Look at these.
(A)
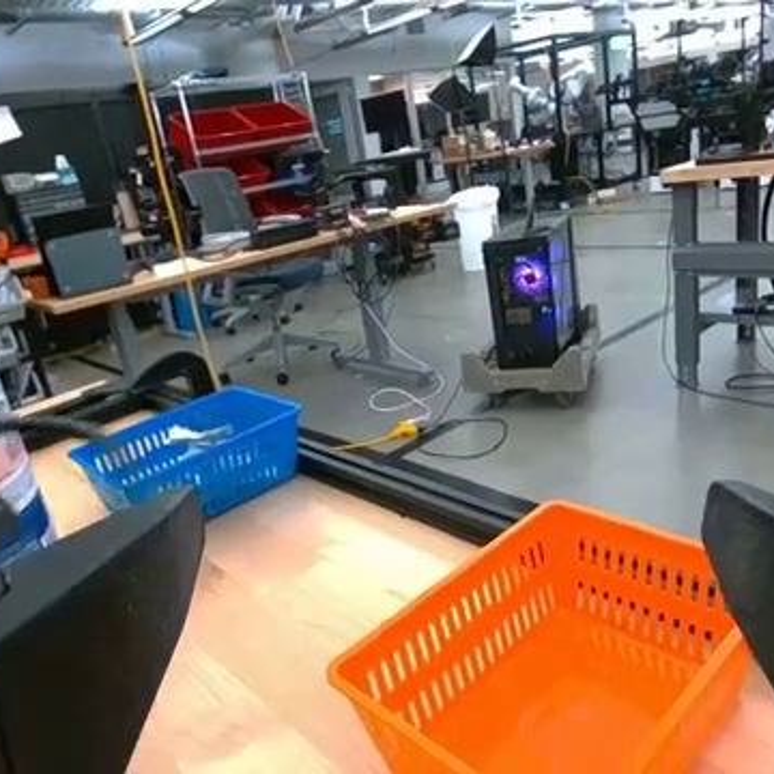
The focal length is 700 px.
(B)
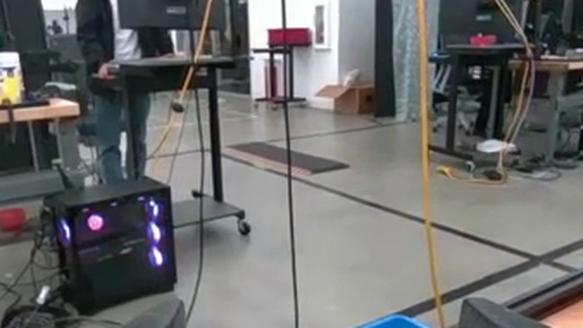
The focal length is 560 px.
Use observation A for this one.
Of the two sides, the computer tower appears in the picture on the right.
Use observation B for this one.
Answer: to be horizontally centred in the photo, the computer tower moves right.
